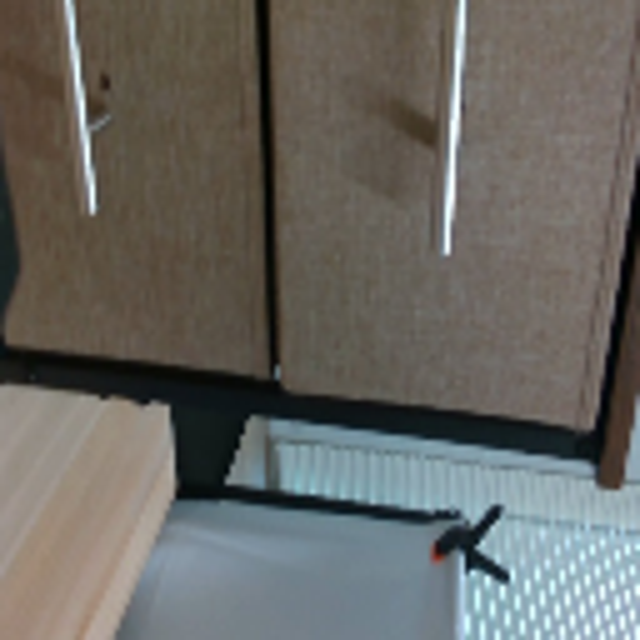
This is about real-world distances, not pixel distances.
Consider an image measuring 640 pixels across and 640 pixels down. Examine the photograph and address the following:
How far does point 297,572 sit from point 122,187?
466mm

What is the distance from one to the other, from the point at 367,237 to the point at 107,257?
0.166 meters

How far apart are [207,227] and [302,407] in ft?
0.343

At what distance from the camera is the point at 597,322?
342 millimetres

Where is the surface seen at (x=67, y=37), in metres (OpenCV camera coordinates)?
(-0.137, -0.114, 0.336)

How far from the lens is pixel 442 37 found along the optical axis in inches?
11.48

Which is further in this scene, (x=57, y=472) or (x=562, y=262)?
(x=57, y=472)

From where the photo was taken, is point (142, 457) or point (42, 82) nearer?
point (42, 82)

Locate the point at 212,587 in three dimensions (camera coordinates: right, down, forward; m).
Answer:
(-0.125, 0.233, 0.719)

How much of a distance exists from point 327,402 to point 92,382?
6.51 inches

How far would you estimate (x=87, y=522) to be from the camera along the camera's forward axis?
0.623 metres

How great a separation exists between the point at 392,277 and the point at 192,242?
0.123 meters

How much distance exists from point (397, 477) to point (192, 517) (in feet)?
1.070

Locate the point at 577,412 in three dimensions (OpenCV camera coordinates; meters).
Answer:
(0.149, 0.041, 0.362)

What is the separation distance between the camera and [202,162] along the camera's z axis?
0.361 meters

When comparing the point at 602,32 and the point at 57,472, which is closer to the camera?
the point at 602,32

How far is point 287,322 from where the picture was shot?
0.378m

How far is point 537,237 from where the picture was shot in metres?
0.333

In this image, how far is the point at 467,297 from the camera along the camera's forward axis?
35.2 centimetres

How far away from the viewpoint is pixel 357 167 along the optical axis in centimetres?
34.1

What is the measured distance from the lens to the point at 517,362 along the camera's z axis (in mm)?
358
